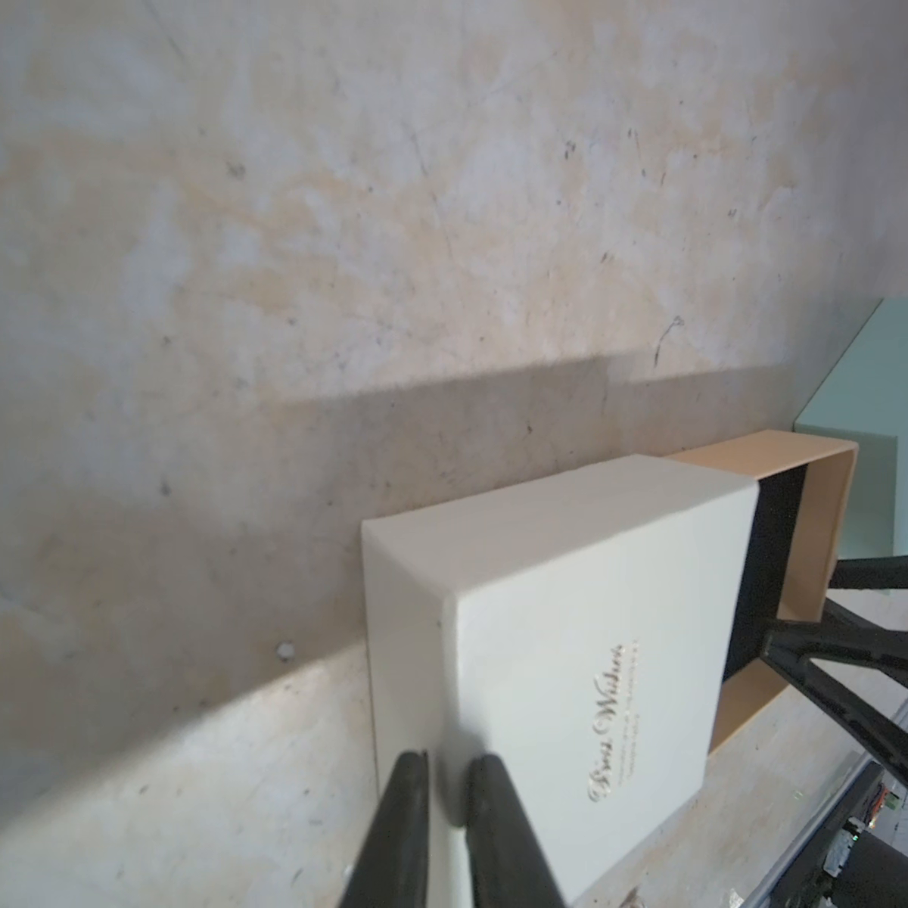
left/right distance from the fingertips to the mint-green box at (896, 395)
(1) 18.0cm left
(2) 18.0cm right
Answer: 2
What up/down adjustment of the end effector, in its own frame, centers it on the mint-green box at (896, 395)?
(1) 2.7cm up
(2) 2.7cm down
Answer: 1
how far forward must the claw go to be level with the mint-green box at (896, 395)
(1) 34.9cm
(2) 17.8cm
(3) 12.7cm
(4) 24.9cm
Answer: 3
